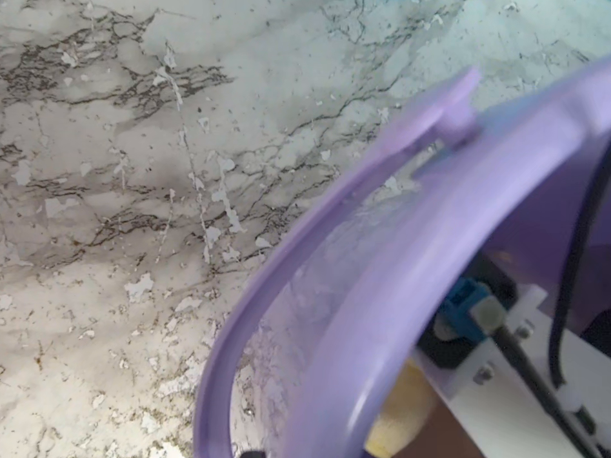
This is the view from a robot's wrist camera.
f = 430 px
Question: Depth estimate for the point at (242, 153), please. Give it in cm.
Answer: 25.3 centimetres, roughly.

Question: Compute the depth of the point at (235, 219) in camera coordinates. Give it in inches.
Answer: 9.8 inches or so.

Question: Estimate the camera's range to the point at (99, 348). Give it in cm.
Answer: I'd say 22.2 centimetres.

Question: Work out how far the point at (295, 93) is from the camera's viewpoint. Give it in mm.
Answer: Approximately 265 millimetres.

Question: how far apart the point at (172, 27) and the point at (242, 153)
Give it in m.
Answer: It comes to 0.080 metres.

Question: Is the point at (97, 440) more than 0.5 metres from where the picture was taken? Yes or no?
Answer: No

